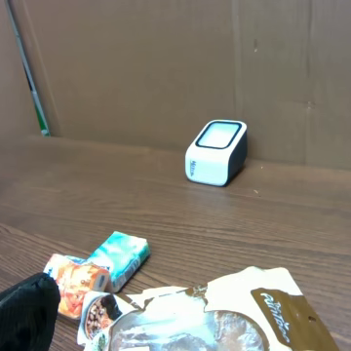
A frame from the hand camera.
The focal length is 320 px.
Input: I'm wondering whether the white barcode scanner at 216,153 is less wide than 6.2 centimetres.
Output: no
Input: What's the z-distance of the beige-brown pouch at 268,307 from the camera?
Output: 28.5 centimetres
